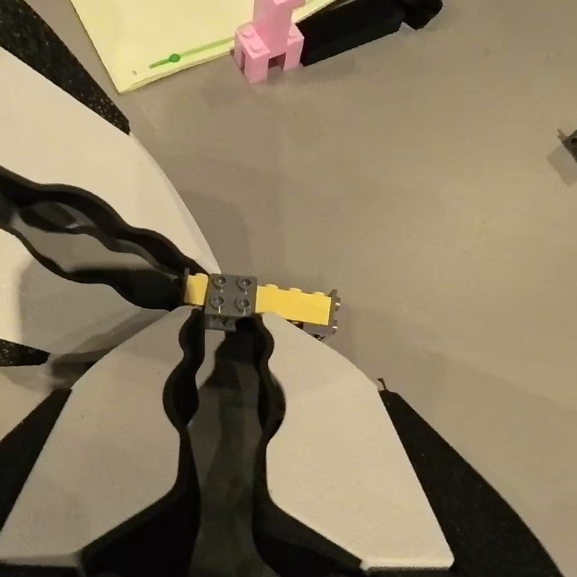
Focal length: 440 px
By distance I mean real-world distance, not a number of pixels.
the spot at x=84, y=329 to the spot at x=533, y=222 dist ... 17.7 cm
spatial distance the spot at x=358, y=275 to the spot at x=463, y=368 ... 5.1 cm
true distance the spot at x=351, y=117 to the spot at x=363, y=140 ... 1.2 cm
